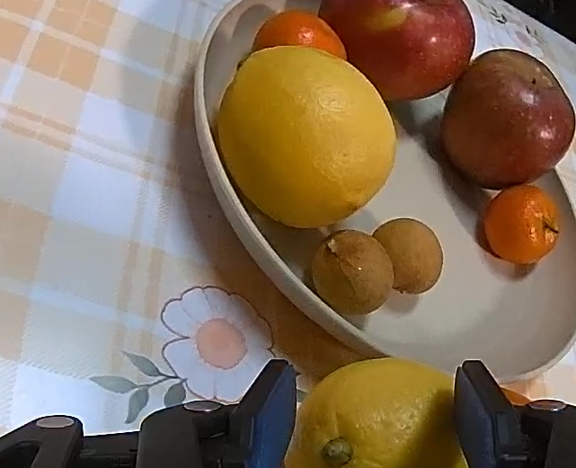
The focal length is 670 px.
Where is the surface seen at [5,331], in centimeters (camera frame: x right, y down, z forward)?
(-7.9, 2.7, 17.3)

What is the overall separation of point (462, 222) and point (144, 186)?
14.7cm

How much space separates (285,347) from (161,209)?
61 millimetres

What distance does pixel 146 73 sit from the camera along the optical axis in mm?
250

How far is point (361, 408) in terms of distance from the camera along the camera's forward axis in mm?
157

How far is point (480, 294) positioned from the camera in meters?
0.278

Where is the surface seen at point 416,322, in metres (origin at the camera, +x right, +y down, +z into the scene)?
(0.048, 0.034, 0.249)

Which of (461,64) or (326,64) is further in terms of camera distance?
(461,64)

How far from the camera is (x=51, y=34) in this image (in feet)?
0.768

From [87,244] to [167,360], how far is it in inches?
1.69

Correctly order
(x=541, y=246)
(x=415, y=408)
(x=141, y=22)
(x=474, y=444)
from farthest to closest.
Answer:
(x=541, y=246) > (x=141, y=22) > (x=415, y=408) > (x=474, y=444)

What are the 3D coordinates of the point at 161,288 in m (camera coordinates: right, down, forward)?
(-0.040, 0.017, 0.207)

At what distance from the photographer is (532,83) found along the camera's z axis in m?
0.281

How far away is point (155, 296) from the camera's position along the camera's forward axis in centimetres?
20.5

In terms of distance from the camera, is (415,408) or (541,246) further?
(541,246)

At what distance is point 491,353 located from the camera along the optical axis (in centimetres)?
25.0

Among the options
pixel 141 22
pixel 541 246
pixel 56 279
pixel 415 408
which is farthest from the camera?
pixel 541 246

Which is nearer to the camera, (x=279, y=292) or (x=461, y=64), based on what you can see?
(x=279, y=292)

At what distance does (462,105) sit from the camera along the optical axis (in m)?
0.287

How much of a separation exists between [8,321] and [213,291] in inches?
2.68

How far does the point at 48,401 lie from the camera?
170 mm

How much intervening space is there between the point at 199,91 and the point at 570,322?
0.177m

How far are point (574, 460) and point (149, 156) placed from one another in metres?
0.181
